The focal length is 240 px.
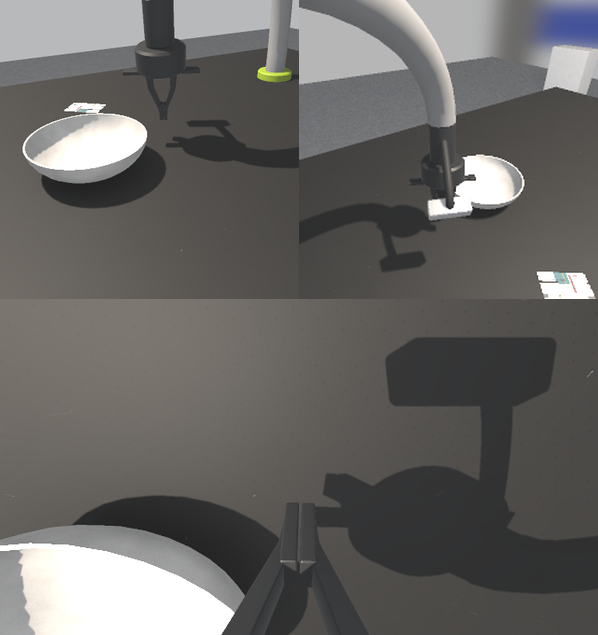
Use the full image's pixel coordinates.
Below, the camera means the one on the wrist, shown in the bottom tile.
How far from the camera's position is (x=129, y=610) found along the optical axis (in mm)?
209

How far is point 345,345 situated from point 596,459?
0.169m

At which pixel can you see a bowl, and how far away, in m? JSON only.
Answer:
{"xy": [110, 585], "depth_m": 0.195}

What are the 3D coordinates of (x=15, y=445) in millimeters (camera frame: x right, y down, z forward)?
(-171, -13, 146)

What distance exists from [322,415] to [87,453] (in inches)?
5.69

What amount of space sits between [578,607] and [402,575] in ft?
0.534

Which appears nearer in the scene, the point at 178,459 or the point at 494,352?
the point at 494,352

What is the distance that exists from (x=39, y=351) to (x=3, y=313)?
0.062ft

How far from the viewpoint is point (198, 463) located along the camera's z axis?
151 millimetres

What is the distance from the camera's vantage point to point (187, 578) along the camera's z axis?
0.121 metres

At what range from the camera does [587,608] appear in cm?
21.0

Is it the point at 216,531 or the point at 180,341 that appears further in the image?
the point at 216,531

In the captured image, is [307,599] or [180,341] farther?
[307,599]

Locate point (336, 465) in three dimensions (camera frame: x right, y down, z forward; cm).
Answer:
(2.3, -0.1, 15.1)

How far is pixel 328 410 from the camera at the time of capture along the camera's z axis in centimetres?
13.6

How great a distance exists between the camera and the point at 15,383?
0.131 m

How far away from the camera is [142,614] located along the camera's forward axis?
0.211 m

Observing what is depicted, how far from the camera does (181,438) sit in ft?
0.472
